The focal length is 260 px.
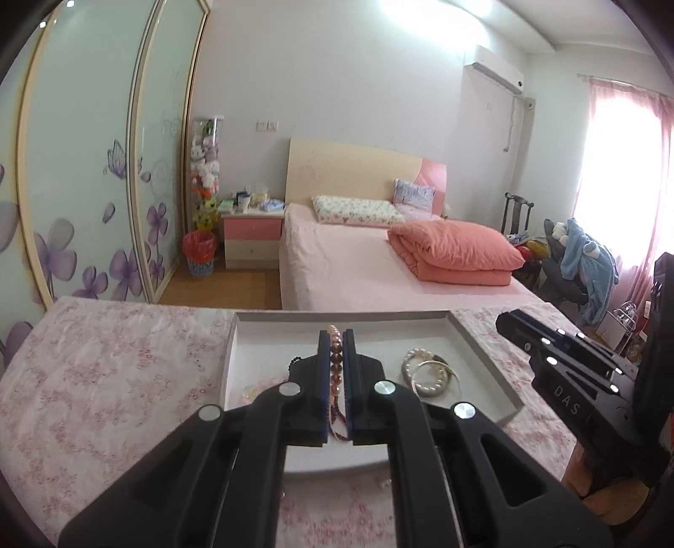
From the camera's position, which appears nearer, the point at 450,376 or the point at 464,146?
the point at 450,376

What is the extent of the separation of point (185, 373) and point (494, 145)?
323.9 centimetres

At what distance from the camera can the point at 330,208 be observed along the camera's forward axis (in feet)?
5.96

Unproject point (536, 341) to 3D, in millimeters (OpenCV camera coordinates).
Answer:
(132, 44, 129)

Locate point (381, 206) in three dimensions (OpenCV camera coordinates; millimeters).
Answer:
(370, -552, 2020)

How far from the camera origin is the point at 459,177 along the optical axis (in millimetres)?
2379

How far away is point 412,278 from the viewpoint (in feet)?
4.11

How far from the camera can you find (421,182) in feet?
7.30

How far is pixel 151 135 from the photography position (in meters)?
1.09

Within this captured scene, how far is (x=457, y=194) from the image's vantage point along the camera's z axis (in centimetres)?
248.0

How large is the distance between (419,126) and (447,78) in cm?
66.5

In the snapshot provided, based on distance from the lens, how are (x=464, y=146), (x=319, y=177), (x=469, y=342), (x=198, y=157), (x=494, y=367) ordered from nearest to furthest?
(x=494, y=367) → (x=469, y=342) → (x=198, y=157) → (x=319, y=177) → (x=464, y=146)

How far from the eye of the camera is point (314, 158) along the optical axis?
1.95m

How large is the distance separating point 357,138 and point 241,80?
3.689ft

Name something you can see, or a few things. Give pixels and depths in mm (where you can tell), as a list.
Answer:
- shallow white tray (482, 390): 284 mm
- pearl bracelet (426, 372)
- pink bead bracelet (335, 362)
- floral-clothed table (105, 371)

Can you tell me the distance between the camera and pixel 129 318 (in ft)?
1.00

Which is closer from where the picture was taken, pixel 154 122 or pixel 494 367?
pixel 494 367

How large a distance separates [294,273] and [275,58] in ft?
5.92
